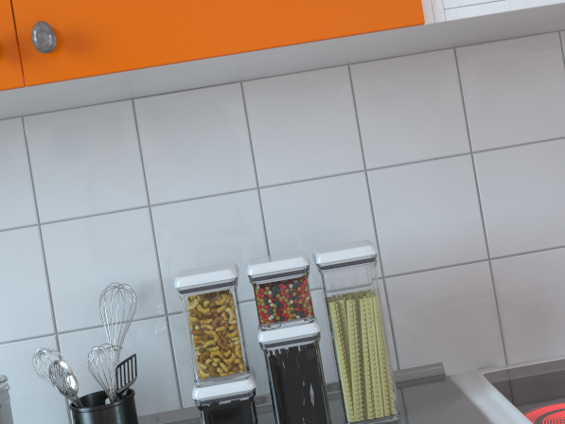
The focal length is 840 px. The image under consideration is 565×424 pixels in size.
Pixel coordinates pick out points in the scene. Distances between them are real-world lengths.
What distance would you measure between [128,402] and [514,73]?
834 mm

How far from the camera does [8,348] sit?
1.44 metres

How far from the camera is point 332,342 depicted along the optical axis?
1248mm

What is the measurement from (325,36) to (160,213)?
0.50 meters

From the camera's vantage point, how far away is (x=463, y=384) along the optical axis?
1386 mm

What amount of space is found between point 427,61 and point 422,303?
416 millimetres

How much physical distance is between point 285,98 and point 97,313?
0.48m

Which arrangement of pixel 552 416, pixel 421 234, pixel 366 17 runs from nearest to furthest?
pixel 366 17
pixel 552 416
pixel 421 234

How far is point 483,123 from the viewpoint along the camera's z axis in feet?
4.72

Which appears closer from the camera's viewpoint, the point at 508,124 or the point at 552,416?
the point at 552,416

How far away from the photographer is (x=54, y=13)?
105cm

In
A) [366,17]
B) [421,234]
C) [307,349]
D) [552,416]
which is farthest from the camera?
[421,234]

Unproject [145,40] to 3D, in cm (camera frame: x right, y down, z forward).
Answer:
(-17, -22, 106)

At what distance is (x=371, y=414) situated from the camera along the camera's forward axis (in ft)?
4.10

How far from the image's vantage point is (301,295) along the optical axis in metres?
1.23

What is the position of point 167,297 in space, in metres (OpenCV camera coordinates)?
(-0.19, 0.14, 1.44)

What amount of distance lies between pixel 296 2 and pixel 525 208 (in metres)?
0.62

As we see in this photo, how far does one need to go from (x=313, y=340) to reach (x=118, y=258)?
39cm

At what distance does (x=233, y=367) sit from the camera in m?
1.24

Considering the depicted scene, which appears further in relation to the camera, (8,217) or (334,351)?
(8,217)

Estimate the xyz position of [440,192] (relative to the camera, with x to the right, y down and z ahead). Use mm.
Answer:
(273, -34, 1444)

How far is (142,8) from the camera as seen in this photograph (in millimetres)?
1056
